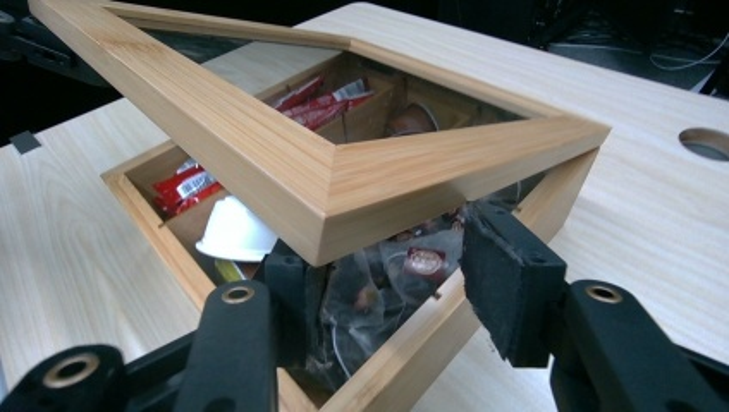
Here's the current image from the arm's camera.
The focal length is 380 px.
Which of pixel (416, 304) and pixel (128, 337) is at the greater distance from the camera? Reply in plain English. Of pixel (416, 304) and pixel (128, 337), the one farther from the camera is pixel (128, 337).
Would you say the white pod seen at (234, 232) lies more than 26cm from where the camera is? No.
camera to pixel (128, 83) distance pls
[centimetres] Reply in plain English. Pixel (128, 83) appears at a camera distance of 12.4cm.
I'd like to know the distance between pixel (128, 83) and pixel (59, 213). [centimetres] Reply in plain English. Going straight from pixel (128, 83) to pixel (59, 213) covers 29.0cm.
